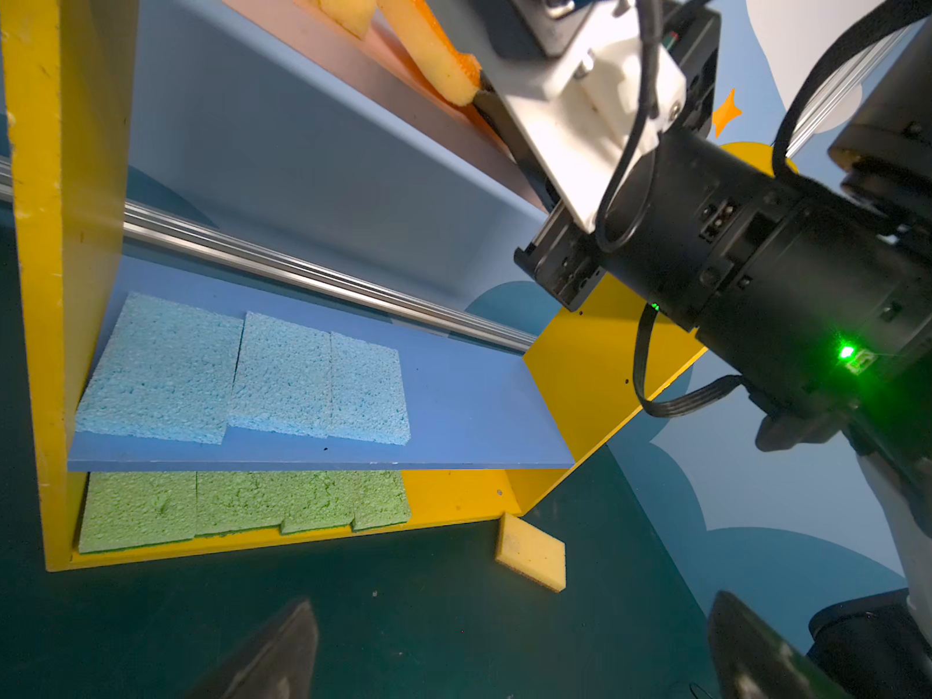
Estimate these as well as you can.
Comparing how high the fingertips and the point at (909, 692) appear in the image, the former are higher.
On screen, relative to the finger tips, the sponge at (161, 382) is higher.
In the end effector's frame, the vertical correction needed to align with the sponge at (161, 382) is 3.3 centimetres down.
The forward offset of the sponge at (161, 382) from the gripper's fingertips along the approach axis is 18.9 centimetres.
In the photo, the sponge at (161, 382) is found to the left of the gripper.
